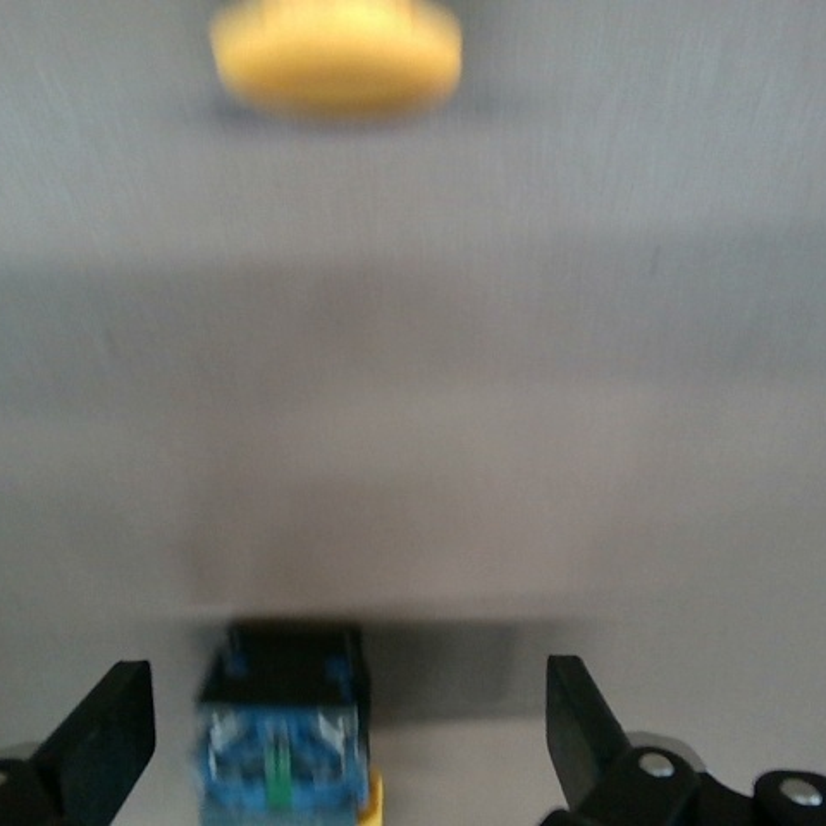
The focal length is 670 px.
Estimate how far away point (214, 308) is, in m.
0.134
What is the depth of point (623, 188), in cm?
12.9
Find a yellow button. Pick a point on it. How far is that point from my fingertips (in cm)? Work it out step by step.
Where the fingertips would meet: pixel (354, 672), depth ≈ 16.4 cm
Yellow button: pixel (319, 59), depth ≈ 9.8 cm
Forward = object depth - fingertip depth = 9.8 - 16.4 = -6.6 cm
Right of the fingertips ≈ -0.1 cm
Down from the fingertips ≈ -11.6 cm
Total distance = √(forward² + right² + down²) = √((-6.6)² + (-0.1)² + (-11.6)²) = 13.3 cm
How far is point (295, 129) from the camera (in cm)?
12.5
